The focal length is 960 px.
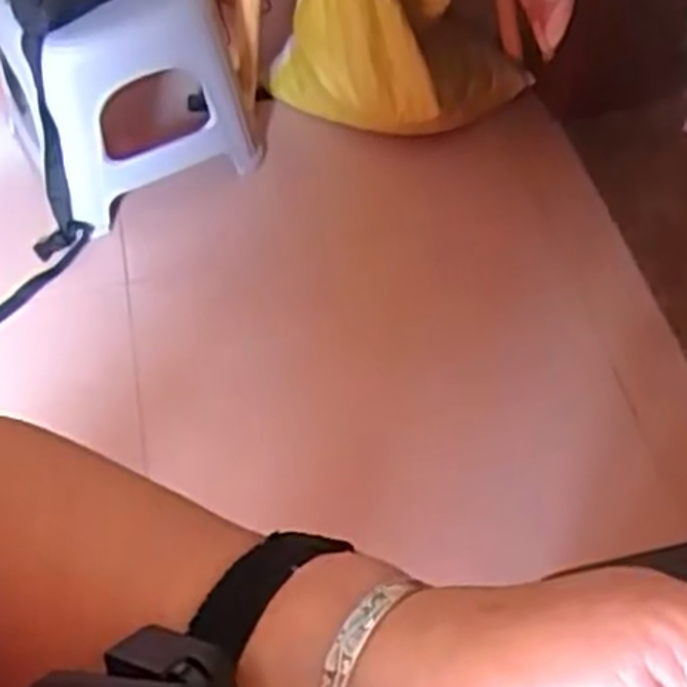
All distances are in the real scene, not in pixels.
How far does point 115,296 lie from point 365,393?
0.374 m

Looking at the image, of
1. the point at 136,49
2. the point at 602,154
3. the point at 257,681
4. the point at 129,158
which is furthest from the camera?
the point at 602,154

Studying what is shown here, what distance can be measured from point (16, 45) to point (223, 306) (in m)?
0.442

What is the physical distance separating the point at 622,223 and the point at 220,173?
63.0 centimetres

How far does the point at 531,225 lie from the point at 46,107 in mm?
696

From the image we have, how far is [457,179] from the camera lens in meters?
1.452

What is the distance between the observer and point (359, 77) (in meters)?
1.394

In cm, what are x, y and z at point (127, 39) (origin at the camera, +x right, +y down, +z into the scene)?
(-27.4, -38.8, 119.8)

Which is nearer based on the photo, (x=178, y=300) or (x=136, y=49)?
(x=136, y=49)

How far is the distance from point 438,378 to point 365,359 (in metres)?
0.105

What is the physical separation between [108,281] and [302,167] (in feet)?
1.077

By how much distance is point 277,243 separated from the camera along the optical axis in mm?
1401

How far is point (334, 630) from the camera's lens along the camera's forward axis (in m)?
0.243

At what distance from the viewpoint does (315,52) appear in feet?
4.584

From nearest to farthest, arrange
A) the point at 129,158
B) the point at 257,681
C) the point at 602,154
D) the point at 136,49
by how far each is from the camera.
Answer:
1. the point at 257,681
2. the point at 136,49
3. the point at 129,158
4. the point at 602,154

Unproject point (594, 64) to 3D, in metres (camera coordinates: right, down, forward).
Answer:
(0.405, -0.452, 1.486)

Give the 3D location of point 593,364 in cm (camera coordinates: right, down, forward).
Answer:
(34.2, 2.5, 131.0)

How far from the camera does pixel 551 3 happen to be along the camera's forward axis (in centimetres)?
130.7

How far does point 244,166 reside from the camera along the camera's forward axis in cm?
145.9

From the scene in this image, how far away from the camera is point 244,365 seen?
137.8cm

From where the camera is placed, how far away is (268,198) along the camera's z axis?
1419 millimetres
